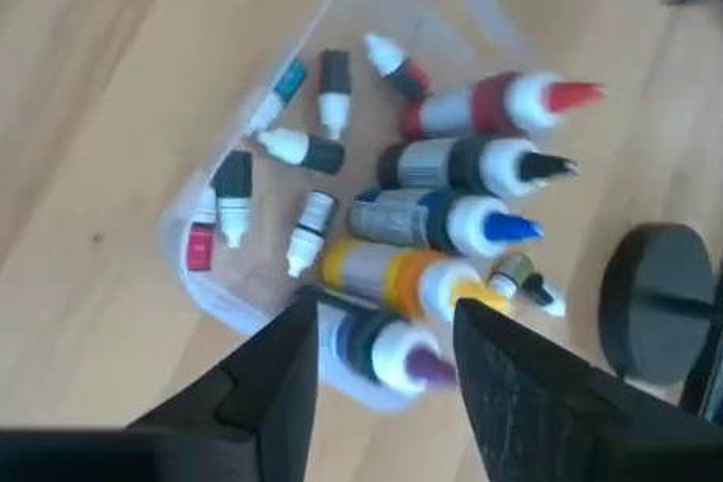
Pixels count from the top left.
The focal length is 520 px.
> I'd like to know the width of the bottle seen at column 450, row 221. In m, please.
Approximately 0.029 m.
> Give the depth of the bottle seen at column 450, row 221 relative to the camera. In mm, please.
The camera is 242 mm from the bottle seen at column 450, row 221.
